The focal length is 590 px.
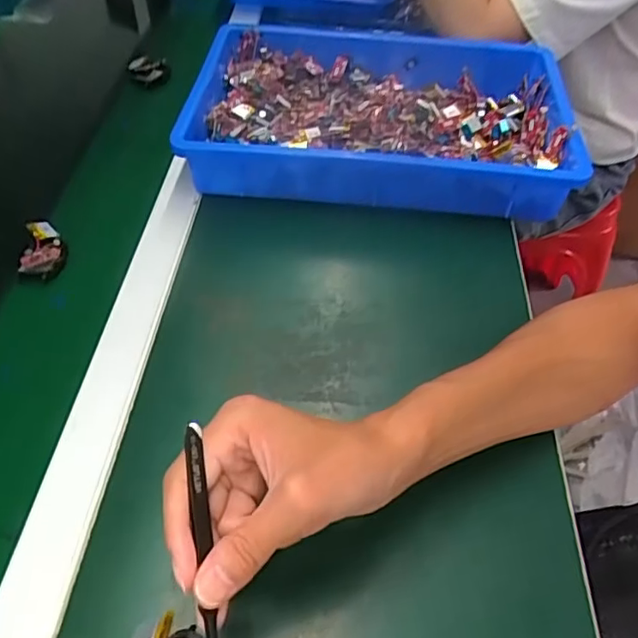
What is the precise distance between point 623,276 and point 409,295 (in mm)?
1242

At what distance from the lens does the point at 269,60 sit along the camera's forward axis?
2.164 ft

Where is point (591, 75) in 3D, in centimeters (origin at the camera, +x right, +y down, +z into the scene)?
(37.5, -33.5, 81.6)

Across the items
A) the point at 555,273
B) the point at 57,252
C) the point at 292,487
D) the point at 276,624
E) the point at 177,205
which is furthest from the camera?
the point at 555,273

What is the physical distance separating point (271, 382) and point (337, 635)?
17.3 centimetres

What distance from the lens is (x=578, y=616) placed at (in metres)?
0.327

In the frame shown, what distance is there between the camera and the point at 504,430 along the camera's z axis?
373 millimetres

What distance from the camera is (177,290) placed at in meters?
0.483

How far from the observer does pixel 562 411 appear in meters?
0.389

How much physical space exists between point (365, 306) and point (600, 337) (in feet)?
0.587

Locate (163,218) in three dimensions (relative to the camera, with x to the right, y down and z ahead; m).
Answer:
(-0.145, -0.094, 0.554)

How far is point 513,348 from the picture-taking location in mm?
383

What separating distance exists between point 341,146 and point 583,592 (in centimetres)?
41.0

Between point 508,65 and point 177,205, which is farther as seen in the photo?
point 508,65

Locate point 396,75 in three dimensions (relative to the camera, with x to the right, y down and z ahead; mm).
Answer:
(87, -275, 667)

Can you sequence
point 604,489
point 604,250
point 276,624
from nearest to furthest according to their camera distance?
point 276,624 < point 604,489 < point 604,250

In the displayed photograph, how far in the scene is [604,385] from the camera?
397 millimetres

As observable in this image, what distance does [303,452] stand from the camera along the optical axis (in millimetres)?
294

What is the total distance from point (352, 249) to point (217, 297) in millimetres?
132

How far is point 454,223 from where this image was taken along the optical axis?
0.552m

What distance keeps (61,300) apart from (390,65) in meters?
0.434

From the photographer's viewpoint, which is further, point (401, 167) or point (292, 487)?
point (401, 167)

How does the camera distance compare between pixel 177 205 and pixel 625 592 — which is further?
pixel 177 205
